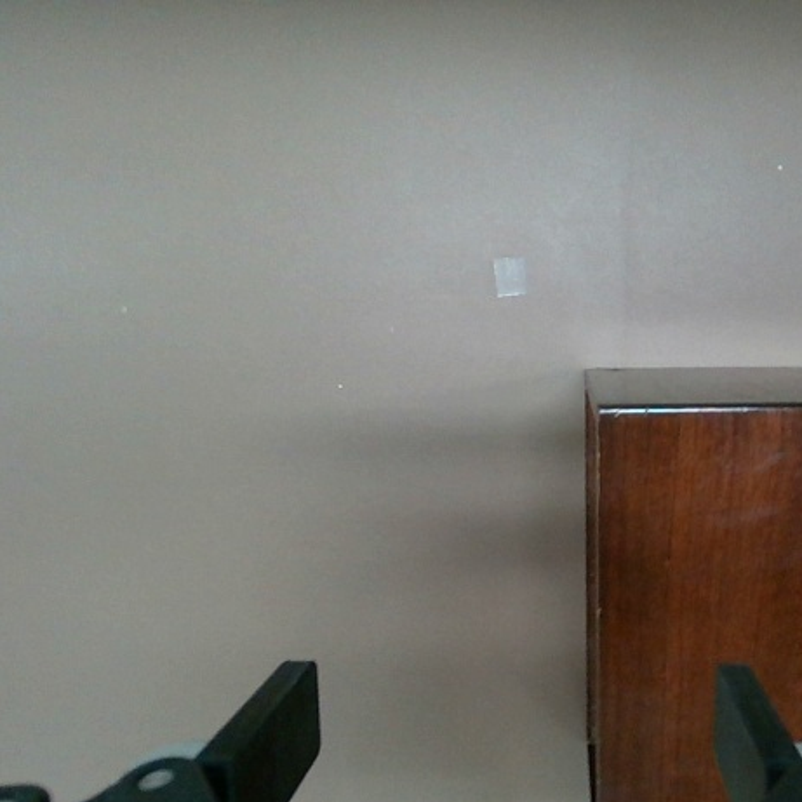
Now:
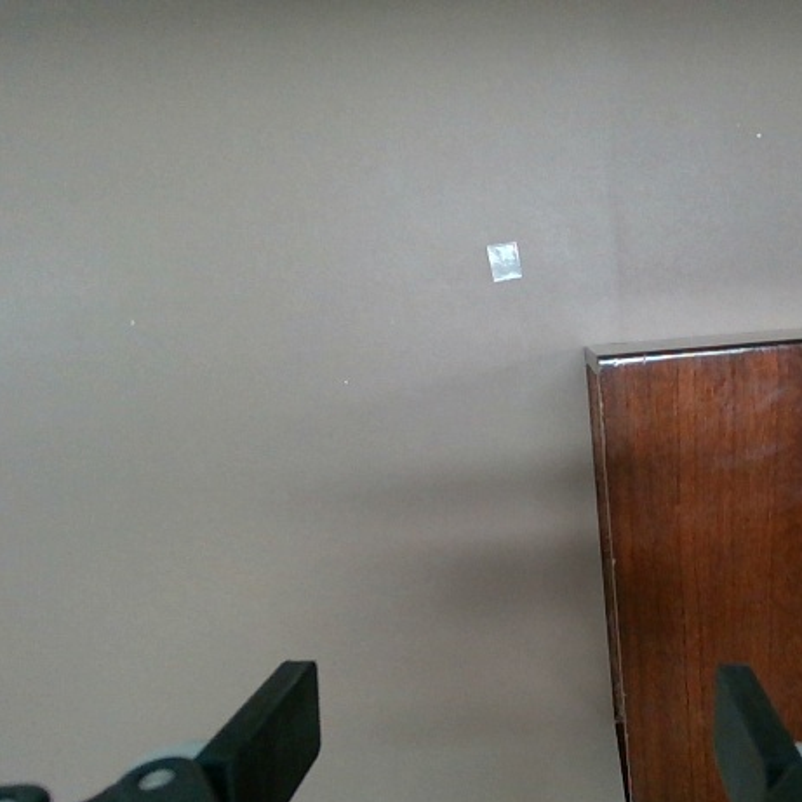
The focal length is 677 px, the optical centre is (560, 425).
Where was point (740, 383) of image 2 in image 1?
[741, 443]
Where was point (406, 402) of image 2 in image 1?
[400, 412]
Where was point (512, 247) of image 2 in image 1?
[518, 263]
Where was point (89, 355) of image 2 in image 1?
[78, 340]
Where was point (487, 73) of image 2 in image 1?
[507, 82]
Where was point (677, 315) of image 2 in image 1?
[682, 344]
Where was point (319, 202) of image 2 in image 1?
[324, 201]
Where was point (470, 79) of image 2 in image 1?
[488, 86]
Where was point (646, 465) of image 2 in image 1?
[639, 518]
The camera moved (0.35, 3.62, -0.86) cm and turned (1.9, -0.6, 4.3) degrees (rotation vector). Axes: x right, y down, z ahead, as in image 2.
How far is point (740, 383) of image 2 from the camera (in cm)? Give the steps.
Match in image 1: (741, 443)
Lens distortion: small
With the camera's turn undone = (741, 443) rotated by (-1.9, 0.6, -4.3) degrees = (751, 452)
Shift in y = 452 - 383 = 69 px
Pixels from centre = 452 - 425 = 27 px
Depth = (focal length * move down - pixels from centre * move ahead) / shift = (677 * 3.62 - 27 * (-0.86)) / 69 = (2450.74 - (-23.22)) / 69 = 2473.96 / 69 = 35.9 cm
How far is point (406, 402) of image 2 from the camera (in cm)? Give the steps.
Match in image 1: (400, 412)
Lens distortion: small
With the camera's turn undone = (400, 412) rotated by (-1.9, 0.6, -4.3) degrees = (408, 446)
Shift in y = 446 - 402 = 44 px
Pixels from centre = 446 - 425 = 21 px
Depth = (focal length * move down - pixels from centre * move ahead) / shift = (677 * 3.62 - 21 * (-0.86)) / 44 = (2450.74 - (-18.06)) / 44 = 2468.8 / 44 = 56.1 cm
